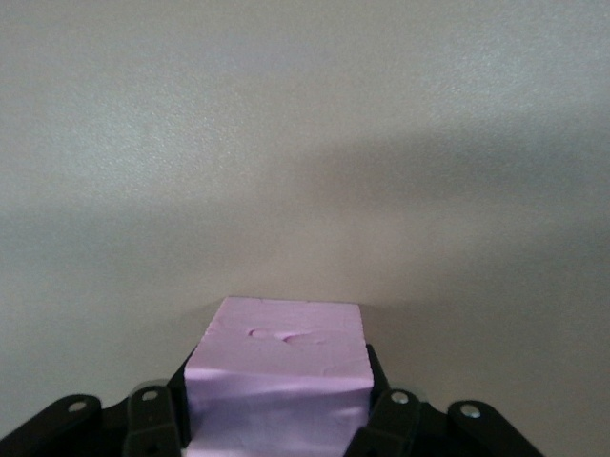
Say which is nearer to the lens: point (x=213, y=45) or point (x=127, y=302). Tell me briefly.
Looks like point (x=213, y=45).
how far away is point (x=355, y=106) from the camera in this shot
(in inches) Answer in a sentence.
That's 6.0 inches.
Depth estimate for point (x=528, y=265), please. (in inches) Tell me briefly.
About 6.5 inches from the camera.
